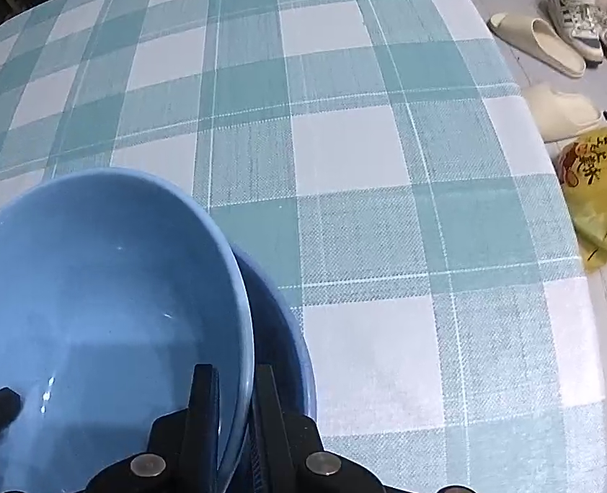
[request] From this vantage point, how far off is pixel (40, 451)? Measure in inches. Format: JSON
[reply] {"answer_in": 6.5}
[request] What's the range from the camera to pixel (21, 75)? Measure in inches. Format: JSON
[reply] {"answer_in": 17.1}
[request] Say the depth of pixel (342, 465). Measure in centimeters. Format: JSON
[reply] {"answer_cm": 7.8}
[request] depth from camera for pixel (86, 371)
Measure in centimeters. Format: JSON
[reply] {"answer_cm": 18.6}
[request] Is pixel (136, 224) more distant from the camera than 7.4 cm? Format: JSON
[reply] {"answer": true}
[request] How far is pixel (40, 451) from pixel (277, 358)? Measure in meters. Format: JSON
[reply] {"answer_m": 0.124}
